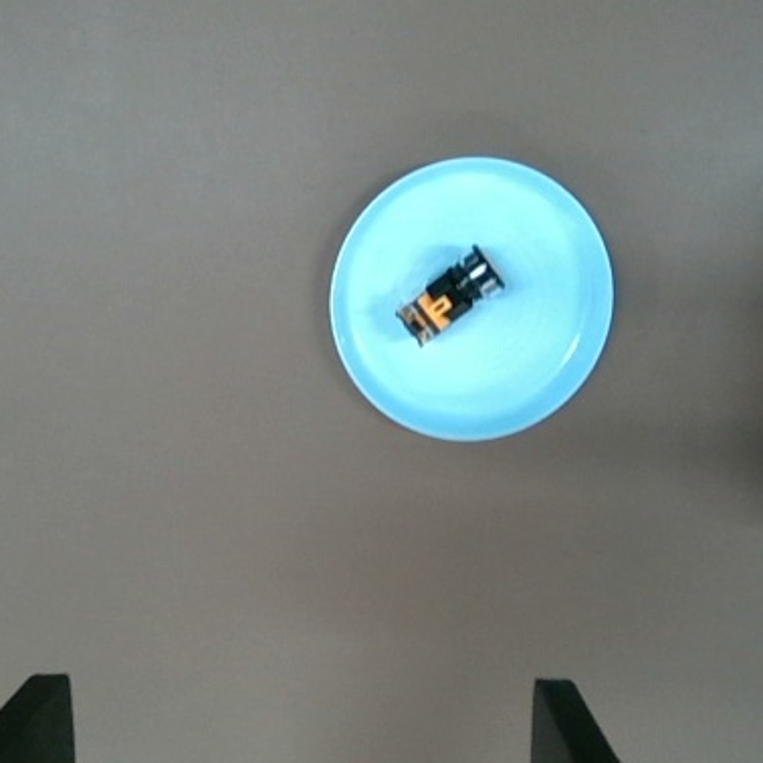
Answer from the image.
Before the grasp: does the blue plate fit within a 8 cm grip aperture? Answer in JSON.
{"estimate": false}
